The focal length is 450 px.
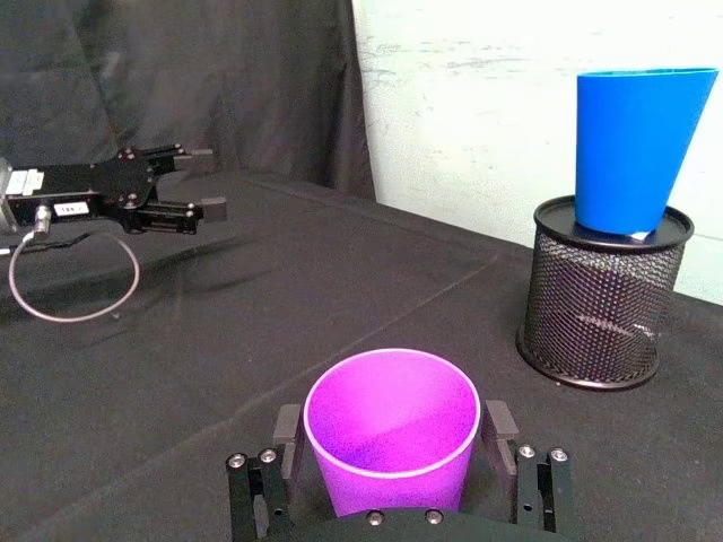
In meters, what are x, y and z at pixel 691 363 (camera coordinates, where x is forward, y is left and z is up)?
(0.289, -0.217, -0.060)

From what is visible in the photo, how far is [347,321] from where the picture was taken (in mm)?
362

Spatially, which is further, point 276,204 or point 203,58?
point 203,58

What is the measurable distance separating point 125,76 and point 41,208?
0.51 metres

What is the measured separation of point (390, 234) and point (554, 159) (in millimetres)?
350

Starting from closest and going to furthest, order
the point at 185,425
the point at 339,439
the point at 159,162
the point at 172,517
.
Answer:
the point at 339,439 < the point at 172,517 < the point at 185,425 < the point at 159,162

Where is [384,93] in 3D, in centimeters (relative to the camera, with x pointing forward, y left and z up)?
(94.4, -5.1, 38.0)

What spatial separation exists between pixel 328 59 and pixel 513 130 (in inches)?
16.43

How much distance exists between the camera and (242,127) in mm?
858

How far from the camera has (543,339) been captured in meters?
0.29

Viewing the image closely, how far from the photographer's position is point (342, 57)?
92.6 centimetres

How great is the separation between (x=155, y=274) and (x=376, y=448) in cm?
37.5

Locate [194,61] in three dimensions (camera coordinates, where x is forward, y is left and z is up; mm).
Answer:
(782, 294, 373)

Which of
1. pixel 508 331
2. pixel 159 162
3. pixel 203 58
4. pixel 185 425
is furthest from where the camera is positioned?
pixel 203 58

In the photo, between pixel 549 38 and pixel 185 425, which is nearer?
pixel 185 425

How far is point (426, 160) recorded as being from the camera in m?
0.92

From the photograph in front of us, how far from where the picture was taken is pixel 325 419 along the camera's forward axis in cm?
15.8

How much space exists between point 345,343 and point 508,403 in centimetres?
12.4

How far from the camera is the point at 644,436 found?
9.44 inches

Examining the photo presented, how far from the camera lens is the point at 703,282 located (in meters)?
0.59

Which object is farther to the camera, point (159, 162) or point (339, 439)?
point (159, 162)

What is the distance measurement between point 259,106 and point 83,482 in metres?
0.76

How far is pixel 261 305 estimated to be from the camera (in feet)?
1.29
